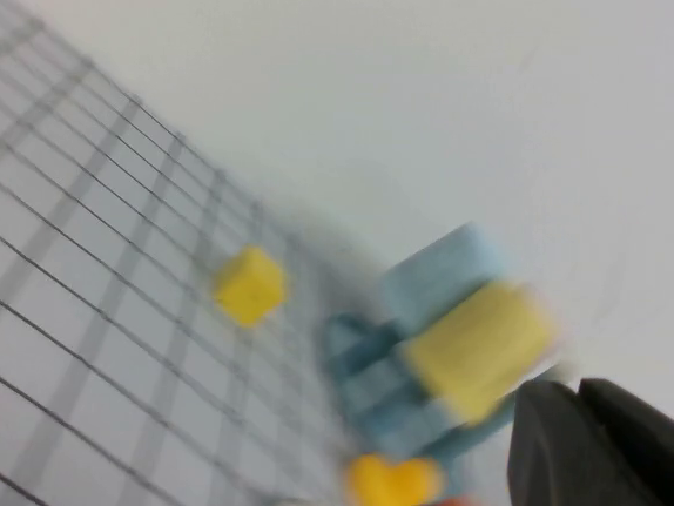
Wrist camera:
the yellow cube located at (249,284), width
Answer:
approx. 0.049m
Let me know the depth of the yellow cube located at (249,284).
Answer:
approx. 0.487m
